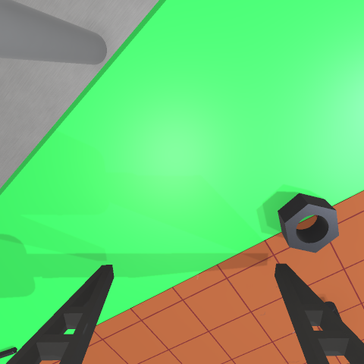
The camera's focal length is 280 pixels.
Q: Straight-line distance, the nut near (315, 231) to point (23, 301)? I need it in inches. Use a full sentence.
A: Measured in 3D, the distance from the nut near (315, 231) to point (23, 301) is 5.3 inches.
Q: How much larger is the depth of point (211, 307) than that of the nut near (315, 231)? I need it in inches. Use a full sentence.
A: The depth gap between the nut near (315, 231) and the farther point (211, 307) is 0.9 inches.
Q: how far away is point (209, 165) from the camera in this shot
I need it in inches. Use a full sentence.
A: The camera is separated from point (209, 165) by 4.2 inches.
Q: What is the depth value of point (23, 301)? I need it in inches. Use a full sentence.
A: Point (23, 301) has a depth from the camera of 5.3 inches.
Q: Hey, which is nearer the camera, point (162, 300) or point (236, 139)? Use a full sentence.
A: From the camera's viewpoint, the closer of point (162, 300) and point (236, 139) is point (236, 139).
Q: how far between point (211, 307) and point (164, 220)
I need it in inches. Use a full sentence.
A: The distance separating point (211, 307) and point (164, 220) is roughly 2.0 inches.
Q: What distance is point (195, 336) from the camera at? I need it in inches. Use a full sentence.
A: The distance from the camera to point (195, 336) comes out to 5.5 inches.
